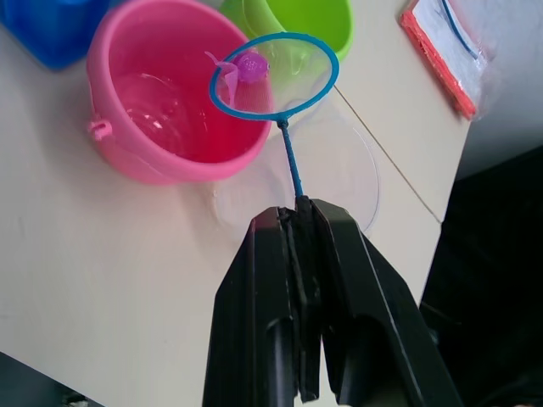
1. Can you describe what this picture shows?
A black gripper holds a small blue hoop-shaped net with a purple item by it, above a white table with colourful buckets and a clear round dish or lid.
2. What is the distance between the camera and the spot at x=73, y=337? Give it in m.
About 0.204 meters.
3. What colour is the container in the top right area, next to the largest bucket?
Lime green
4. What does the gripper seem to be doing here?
It seems to be using a small net to move a purple item over or into a bucket.
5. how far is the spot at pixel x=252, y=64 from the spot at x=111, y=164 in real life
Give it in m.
About 0.123 meters.
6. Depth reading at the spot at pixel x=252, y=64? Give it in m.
About 0.195 meters.
